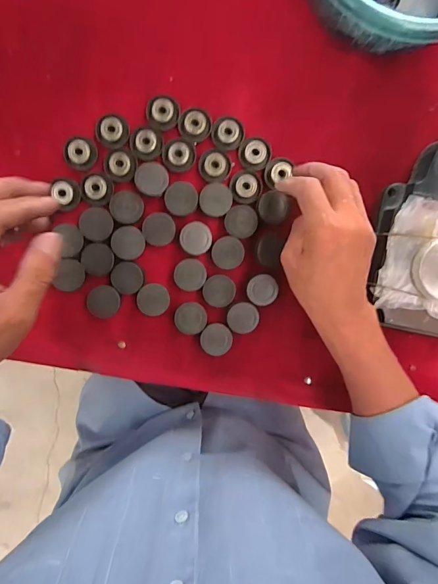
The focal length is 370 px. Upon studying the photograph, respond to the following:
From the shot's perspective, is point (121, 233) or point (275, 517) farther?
point (121, 233)

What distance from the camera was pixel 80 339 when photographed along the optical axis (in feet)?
1.259

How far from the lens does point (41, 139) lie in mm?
377

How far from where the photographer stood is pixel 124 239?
361 mm

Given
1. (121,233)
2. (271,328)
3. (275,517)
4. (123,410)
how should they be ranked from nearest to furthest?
(275,517)
(121,233)
(271,328)
(123,410)

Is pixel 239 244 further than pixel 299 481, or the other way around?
pixel 299 481

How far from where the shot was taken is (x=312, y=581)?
25.3 centimetres

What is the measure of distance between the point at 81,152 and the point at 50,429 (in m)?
1.012

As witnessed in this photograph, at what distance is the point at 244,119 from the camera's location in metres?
0.374

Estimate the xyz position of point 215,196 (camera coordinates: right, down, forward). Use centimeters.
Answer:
(-0.4, -9.5, 36.8)

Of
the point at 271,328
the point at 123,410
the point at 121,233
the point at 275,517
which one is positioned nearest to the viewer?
the point at 275,517

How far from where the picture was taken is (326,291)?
1.009ft

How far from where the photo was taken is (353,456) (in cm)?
39.0

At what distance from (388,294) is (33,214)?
31.9cm

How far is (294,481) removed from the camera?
48.6 cm

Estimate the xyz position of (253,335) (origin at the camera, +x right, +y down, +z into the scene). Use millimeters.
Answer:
(38, 48, 402)

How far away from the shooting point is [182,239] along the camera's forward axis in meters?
0.369

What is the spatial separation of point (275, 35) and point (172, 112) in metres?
0.126

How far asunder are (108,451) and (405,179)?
0.472m

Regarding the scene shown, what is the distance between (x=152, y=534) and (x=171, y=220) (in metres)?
0.270

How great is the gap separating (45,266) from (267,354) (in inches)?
9.75

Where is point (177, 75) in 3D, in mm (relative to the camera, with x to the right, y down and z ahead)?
(-41, -216, 367)

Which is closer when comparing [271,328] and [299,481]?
[271,328]
